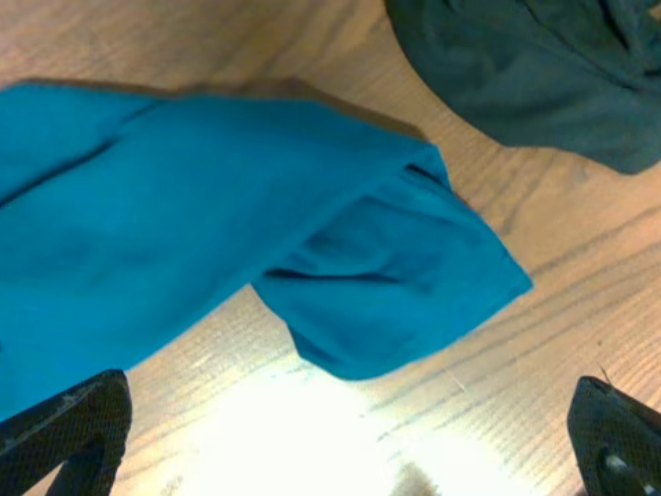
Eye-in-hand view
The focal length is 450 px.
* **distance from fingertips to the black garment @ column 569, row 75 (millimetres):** 311
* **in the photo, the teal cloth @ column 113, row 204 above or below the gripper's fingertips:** above
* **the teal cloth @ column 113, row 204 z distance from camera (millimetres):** 277
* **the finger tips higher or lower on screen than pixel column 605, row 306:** lower
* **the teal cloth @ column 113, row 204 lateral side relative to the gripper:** left
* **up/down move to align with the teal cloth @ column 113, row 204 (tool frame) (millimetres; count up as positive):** -20
